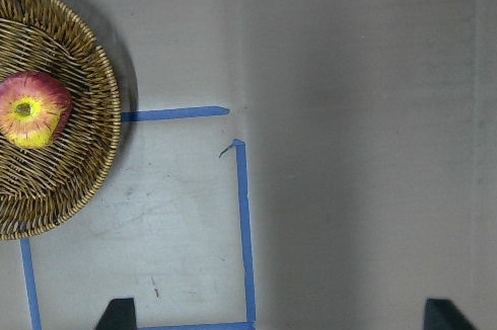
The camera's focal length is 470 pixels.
Prompt: Would the apple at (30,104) get closer to the centre if the camera's view shifted left?
Response: Yes

Prompt: Scanning sideways across the image, starting from which edge, left or right, would the apple turn up later?
Response: Right

